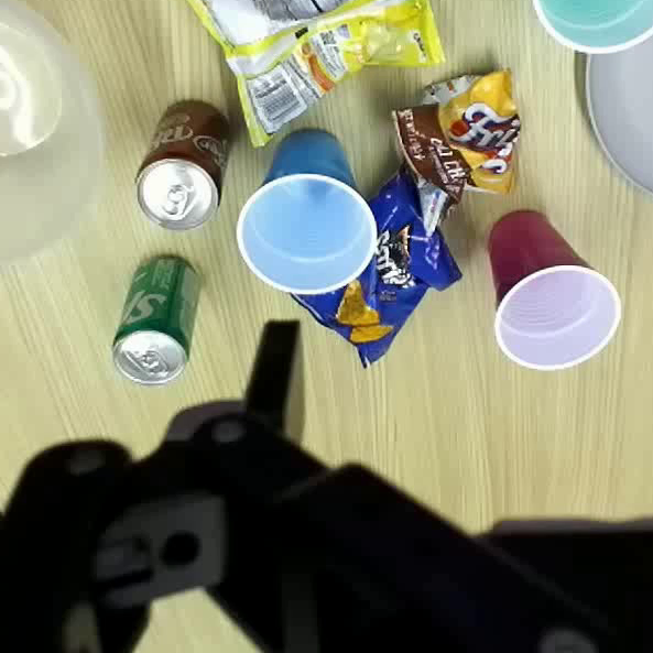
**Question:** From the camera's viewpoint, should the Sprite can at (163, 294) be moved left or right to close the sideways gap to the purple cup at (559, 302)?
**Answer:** right

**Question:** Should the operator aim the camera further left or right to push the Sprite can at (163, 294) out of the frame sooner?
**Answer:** right

